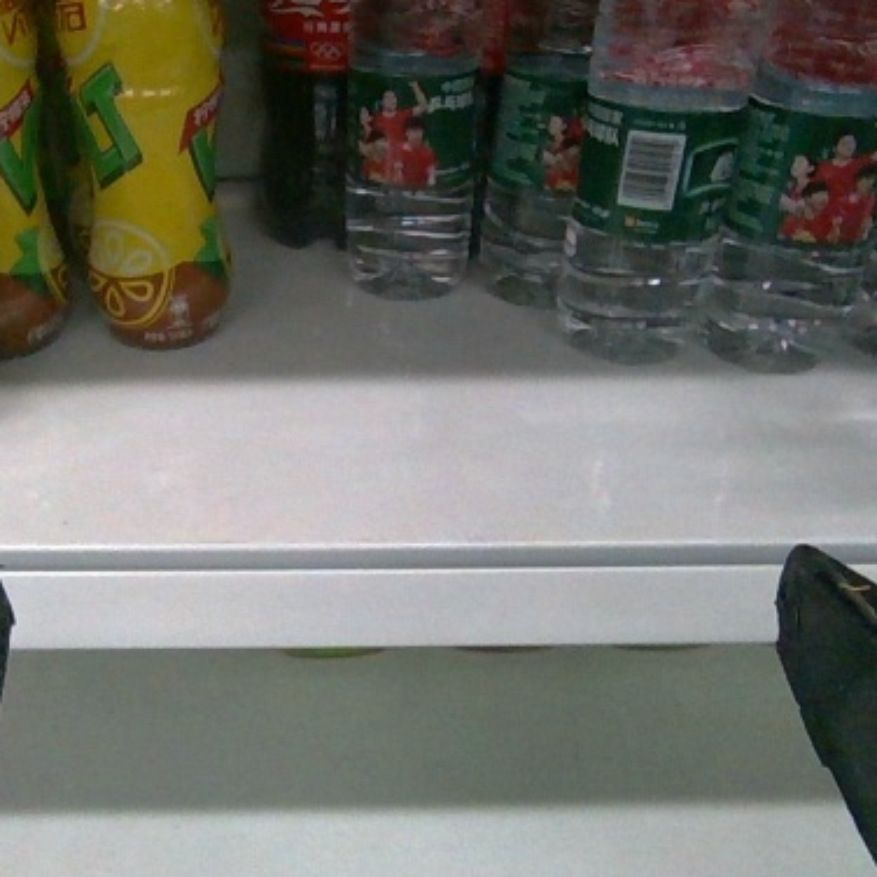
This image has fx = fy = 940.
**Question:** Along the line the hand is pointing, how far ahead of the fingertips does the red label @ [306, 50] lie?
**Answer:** ~42.8 cm

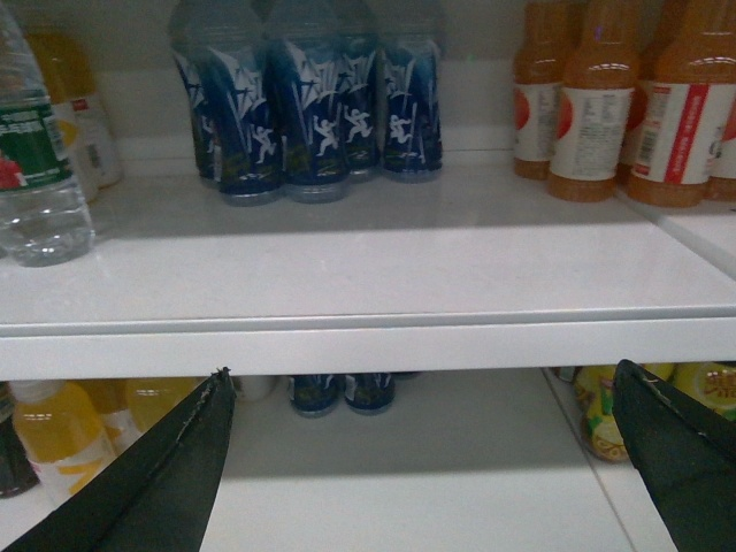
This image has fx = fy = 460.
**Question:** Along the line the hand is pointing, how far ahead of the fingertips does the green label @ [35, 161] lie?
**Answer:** ~25.6 cm

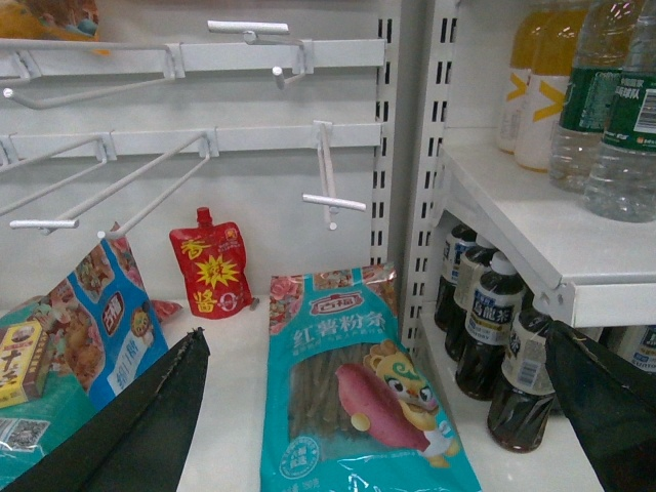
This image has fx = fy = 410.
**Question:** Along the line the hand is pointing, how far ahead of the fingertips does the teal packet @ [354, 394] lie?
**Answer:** ~22.7 cm

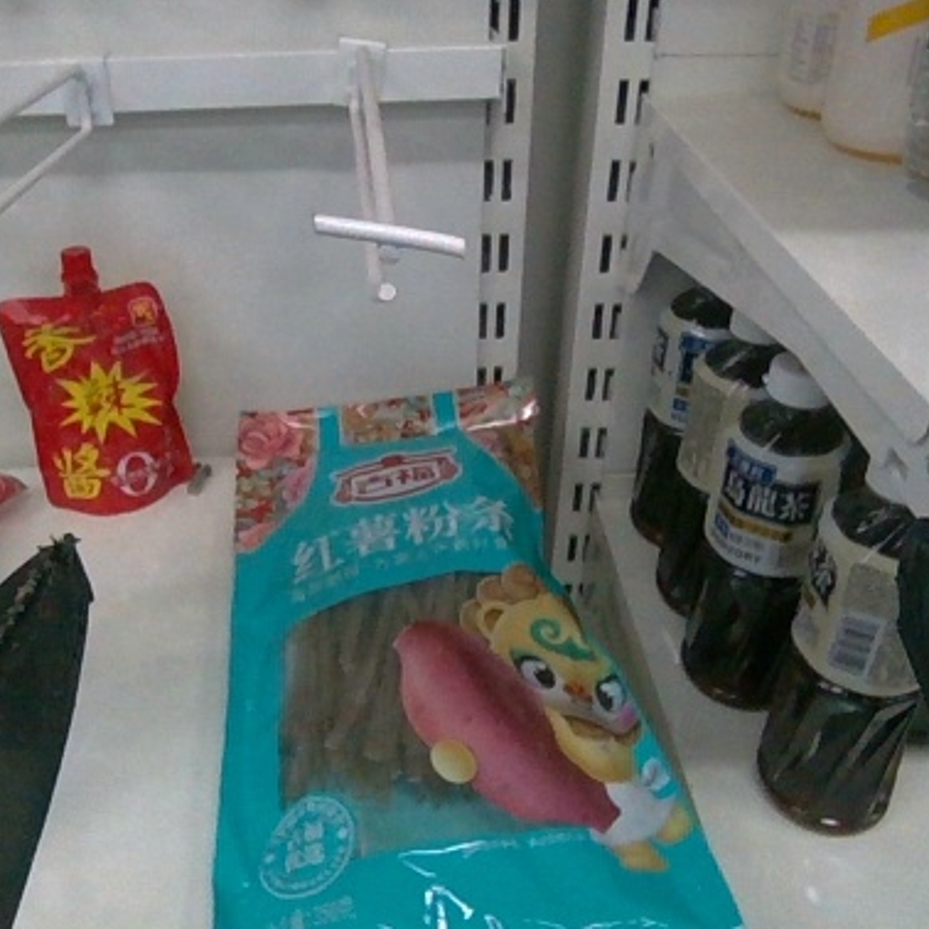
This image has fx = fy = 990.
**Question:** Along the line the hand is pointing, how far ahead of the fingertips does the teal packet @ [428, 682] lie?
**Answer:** ~23.3 cm

